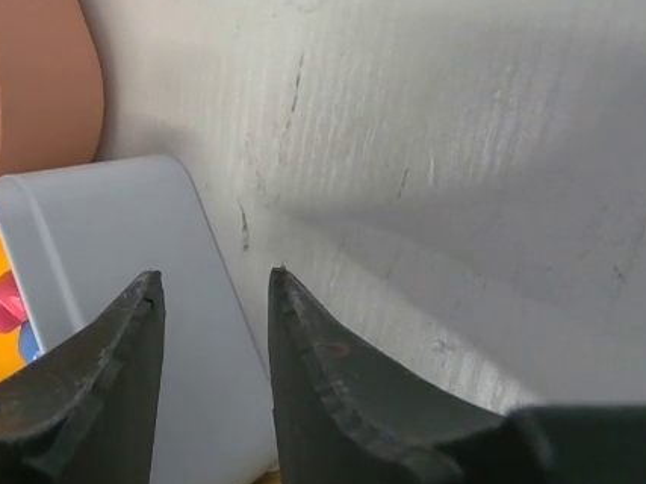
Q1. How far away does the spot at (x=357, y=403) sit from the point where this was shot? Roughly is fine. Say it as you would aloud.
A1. seventy-eight millimetres

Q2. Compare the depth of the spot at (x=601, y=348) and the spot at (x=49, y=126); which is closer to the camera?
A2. the spot at (x=601, y=348)

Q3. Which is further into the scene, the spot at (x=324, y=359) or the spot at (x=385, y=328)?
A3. the spot at (x=385, y=328)

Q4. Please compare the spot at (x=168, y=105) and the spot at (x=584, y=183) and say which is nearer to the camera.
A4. the spot at (x=584, y=183)

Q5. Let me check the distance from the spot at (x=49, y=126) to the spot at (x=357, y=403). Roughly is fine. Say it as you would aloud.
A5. one hundred thirty-five millimetres

